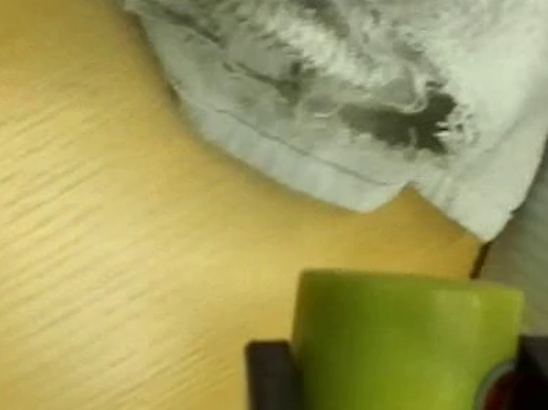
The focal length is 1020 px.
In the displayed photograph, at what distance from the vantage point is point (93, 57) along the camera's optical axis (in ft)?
1.102

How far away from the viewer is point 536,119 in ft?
1.149

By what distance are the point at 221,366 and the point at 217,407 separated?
0.057 ft

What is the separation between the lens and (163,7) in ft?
1.018

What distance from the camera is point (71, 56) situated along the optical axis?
0.334 m

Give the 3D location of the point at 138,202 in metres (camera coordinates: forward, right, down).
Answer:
(0.353, -0.047, 0.000)

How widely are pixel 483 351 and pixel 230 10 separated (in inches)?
6.32

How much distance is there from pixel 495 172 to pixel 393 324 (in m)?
0.217

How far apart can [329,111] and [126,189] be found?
3.14 inches

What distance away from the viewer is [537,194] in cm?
36.5

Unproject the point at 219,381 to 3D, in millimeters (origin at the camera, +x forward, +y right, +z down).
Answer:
(381, -21, 67)

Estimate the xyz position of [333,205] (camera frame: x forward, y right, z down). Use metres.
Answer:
(0.371, 0.021, 0.001)

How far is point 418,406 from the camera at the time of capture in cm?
14.7

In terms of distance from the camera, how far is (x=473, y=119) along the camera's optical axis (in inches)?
11.26

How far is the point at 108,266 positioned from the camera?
0.356 meters

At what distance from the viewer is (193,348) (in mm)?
374
